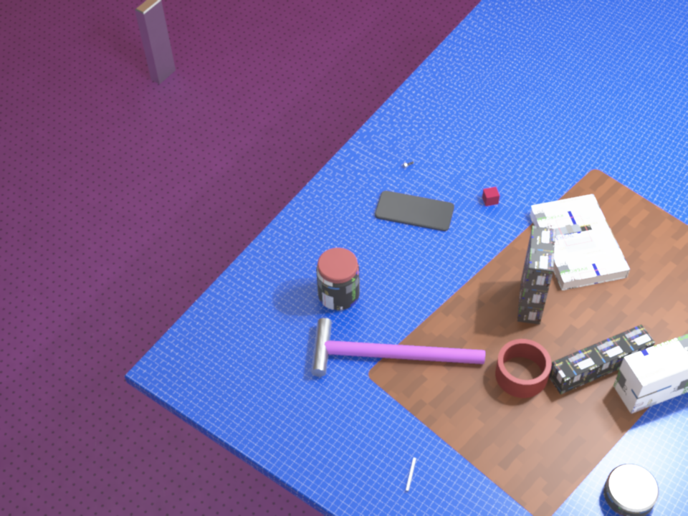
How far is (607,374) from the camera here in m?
1.802

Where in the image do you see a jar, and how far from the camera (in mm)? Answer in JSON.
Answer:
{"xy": [337, 279], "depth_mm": 1819}

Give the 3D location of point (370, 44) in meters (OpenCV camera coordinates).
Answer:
(0.098, -0.798, 3.724)

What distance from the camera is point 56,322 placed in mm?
3005

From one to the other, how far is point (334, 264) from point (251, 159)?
5.297ft

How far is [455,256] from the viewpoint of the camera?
1.971 meters

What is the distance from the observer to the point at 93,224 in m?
3.229

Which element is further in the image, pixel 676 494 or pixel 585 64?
pixel 585 64

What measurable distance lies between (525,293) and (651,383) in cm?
26.7

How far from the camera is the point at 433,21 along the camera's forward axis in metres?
3.792

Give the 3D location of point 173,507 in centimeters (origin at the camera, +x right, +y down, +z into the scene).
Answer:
(-45.0, 66.1, 264.3)

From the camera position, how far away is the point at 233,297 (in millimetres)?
1922

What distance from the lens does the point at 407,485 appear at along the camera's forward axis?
1.677 metres

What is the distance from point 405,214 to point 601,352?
1.606 ft

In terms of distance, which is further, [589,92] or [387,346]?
[589,92]

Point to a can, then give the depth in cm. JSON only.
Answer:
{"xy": [631, 490], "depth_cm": 163.3}

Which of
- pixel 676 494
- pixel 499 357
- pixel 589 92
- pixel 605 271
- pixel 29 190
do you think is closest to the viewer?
pixel 676 494

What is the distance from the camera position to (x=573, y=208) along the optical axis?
2.002m

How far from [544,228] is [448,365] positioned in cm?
30.3
